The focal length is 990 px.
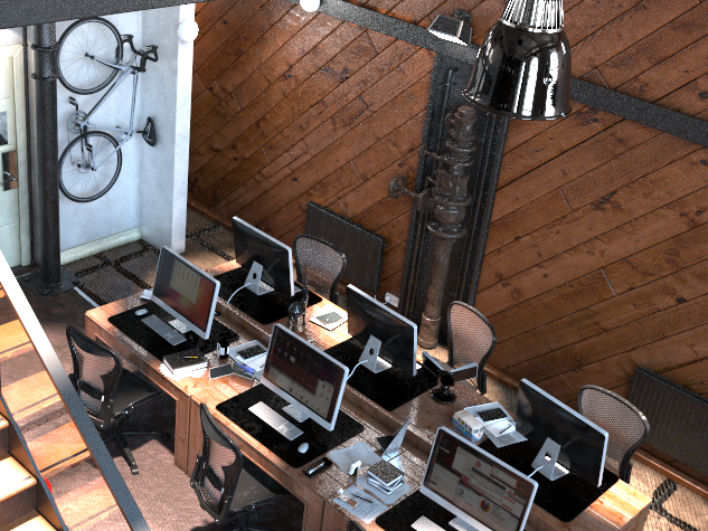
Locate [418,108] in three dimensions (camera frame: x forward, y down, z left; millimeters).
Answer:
(8762, -1393, -577)

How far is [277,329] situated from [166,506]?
1.51 m

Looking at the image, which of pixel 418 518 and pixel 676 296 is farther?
pixel 676 296

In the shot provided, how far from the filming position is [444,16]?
8.05m

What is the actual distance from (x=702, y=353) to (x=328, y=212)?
12.6ft

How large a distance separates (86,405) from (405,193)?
3.41 m

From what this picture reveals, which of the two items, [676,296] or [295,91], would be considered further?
[295,91]

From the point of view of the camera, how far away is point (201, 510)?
7.16 meters

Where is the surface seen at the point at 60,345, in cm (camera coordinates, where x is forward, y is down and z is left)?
(872, 70, 256)

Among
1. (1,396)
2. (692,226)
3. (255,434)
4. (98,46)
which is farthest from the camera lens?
(98,46)

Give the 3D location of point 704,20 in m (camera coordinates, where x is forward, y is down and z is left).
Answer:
(6.82, -1.70, -2.43)

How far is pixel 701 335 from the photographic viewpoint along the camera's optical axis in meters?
7.56

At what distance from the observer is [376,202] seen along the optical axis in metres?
9.46

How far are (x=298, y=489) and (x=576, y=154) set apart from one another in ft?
11.2

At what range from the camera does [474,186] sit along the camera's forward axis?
8.70 meters

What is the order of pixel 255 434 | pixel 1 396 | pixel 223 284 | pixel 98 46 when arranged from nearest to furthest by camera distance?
pixel 1 396 → pixel 255 434 → pixel 223 284 → pixel 98 46

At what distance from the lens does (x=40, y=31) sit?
836 cm

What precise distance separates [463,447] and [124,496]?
2.20m

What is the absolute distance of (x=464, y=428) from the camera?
278 inches

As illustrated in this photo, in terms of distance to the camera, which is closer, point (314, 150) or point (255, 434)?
point (255, 434)

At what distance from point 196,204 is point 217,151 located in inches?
30.9

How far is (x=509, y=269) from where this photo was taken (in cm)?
861

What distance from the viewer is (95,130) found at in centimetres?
964
